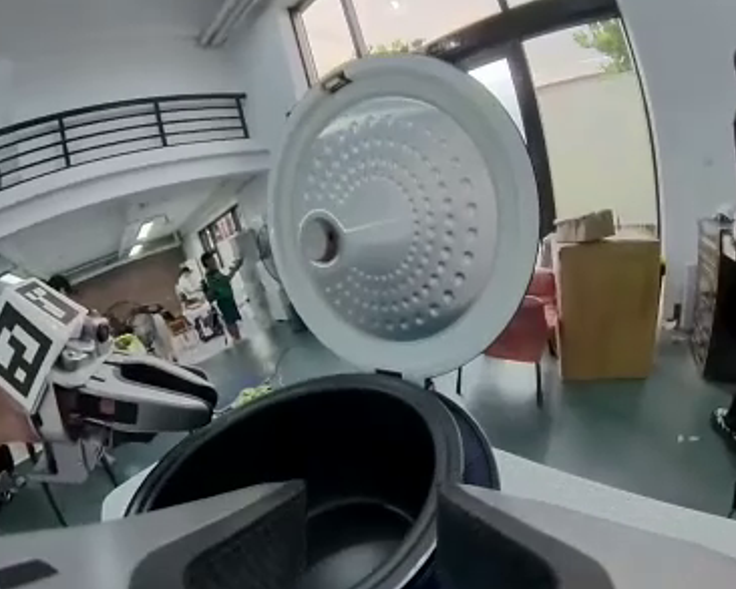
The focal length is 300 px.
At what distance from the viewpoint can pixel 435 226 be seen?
22.6 cm

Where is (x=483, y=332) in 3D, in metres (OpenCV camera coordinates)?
(0.085, 0.027, 0.212)

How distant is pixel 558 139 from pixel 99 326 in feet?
10.15

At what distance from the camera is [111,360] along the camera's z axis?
0.22m

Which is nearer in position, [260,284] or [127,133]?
[127,133]

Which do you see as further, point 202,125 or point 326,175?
point 202,125

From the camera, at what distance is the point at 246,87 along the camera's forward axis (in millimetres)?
4165

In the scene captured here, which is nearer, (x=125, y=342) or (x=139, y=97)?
(x=125, y=342)

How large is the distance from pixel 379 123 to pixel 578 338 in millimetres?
1722

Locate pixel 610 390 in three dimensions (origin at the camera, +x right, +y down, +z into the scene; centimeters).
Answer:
(135.0, 49.6, 135.7)

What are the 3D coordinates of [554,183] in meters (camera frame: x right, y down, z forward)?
(1.615, -1.013, 2.400)

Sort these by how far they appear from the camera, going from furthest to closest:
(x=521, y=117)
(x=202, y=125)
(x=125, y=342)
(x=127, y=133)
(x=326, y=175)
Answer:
(x=202, y=125)
(x=127, y=133)
(x=521, y=117)
(x=125, y=342)
(x=326, y=175)

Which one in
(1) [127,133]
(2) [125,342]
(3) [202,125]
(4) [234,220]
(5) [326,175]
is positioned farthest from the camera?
(4) [234,220]

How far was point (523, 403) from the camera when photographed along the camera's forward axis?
58.89 inches

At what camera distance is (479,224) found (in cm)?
20.3

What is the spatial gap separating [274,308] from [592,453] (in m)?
4.46

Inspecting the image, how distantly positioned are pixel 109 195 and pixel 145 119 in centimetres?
121.2

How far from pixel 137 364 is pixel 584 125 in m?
3.11

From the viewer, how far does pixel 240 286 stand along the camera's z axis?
5.10 metres

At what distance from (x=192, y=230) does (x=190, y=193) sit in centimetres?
253.5

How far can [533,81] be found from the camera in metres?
2.22

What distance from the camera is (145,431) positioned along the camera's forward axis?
0.19m

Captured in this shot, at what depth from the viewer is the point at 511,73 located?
2.31 meters
